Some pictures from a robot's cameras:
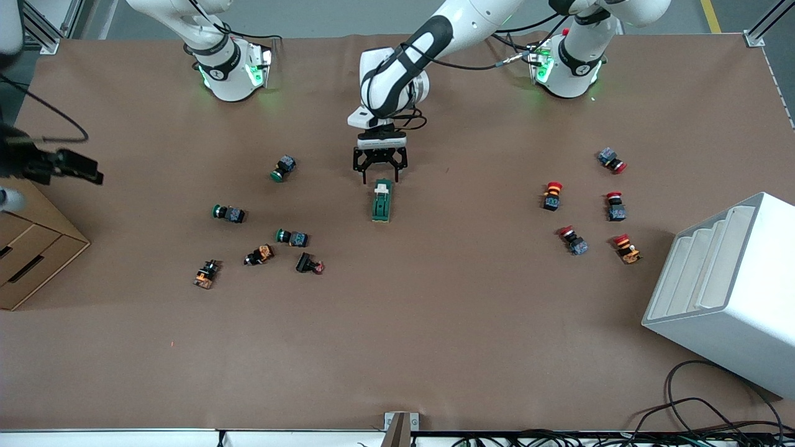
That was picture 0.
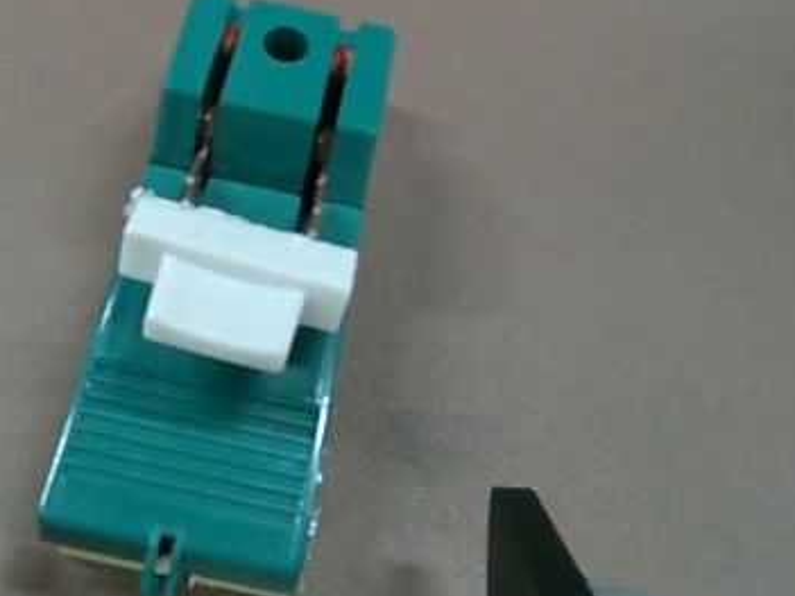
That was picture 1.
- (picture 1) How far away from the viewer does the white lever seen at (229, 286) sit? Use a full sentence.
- The picture puts the white lever seen at (229, 286) at a depth of 13.8 cm.
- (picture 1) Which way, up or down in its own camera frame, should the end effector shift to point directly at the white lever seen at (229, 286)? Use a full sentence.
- To be aimed dead at the white lever seen at (229, 286), I should move in my camera view up.
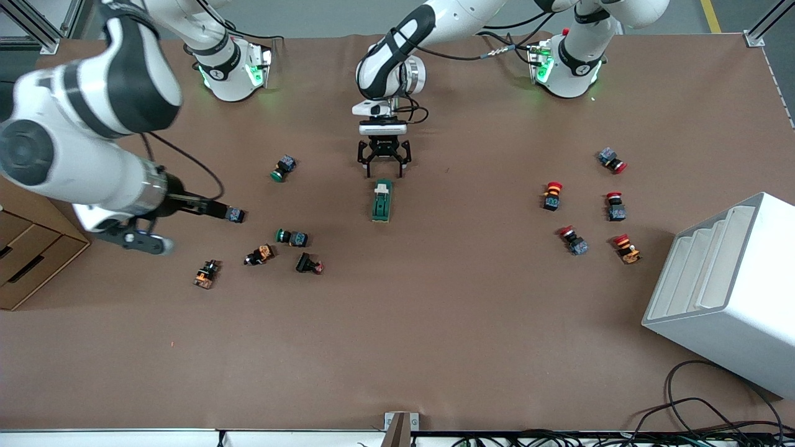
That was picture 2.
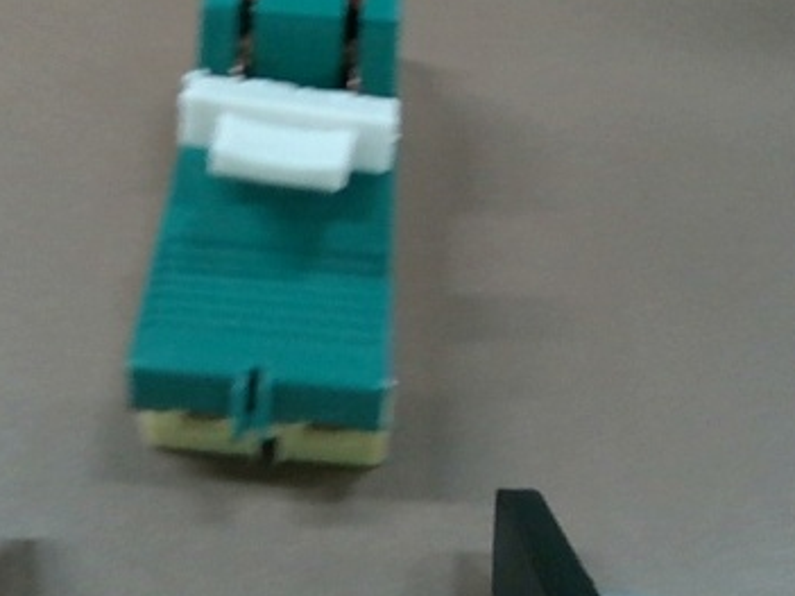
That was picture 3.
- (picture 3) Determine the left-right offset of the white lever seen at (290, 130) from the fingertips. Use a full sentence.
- With respect to the gripper tips, the lateral displacement of the white lever seen at (290, 130) is 1.0 cm to the right.
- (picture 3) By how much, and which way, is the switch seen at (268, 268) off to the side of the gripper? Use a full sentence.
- The lateral shift required before the jaws line up with the switch seen at (268, 268) is 0.6 cm to the right.
